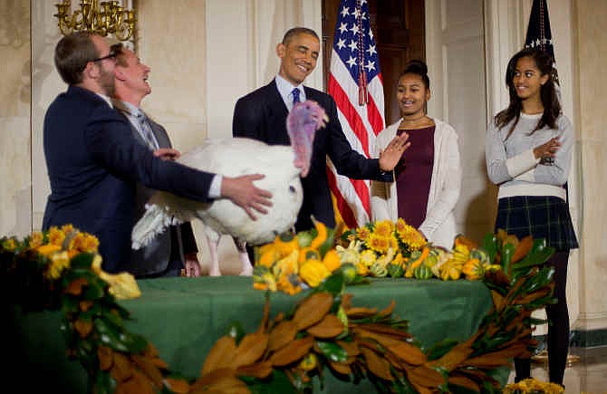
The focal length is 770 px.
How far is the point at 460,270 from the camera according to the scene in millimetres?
2496

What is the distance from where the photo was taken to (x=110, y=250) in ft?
7.89

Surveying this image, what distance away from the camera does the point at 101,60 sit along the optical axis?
259cm

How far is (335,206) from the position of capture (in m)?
4.80

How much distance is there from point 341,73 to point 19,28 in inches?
79.5

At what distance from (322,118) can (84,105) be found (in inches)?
31.0

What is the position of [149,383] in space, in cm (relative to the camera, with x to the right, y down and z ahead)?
(-33, 40, 164)

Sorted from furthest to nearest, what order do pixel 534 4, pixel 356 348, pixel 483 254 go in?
pixel 534 4 > pixel 483 254 > pixel 356 348

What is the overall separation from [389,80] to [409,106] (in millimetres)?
2785

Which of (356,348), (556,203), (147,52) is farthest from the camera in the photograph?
(147,52)

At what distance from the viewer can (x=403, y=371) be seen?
6.80 ft

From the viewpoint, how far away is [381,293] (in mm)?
2119

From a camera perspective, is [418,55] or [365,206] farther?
[418,55]

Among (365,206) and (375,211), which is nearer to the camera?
(375,211)

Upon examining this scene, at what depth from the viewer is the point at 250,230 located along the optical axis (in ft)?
7.16

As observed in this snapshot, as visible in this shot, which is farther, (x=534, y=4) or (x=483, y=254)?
(x=534, y=4)

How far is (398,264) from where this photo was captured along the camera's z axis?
267 cm

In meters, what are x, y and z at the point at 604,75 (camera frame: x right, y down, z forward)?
(2.57, -1.03, 6.57)

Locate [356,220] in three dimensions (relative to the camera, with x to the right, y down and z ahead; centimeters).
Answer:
(34, 15, 492)

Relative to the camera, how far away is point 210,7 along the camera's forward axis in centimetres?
507

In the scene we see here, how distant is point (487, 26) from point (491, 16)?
0.09m

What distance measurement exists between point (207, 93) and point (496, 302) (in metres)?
3.01

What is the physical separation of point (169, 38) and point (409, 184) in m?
1.90
